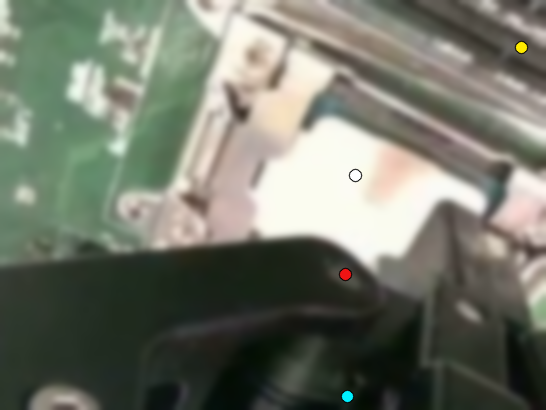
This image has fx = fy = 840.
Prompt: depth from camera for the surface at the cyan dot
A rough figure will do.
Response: The camera sees the surface at the cyan dot at a depth of 4 in.

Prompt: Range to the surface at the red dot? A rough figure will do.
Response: The estimated depth of the surface at the red dot from the camera is 4 in.

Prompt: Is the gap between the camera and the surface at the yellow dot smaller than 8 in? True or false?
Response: true

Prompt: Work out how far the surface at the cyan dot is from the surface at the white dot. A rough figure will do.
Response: Between the surface at the cyan dot and the surface at the white dot, the distance is 3 in.

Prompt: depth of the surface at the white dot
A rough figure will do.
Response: The depth of the surface at the white dot is 7 in.

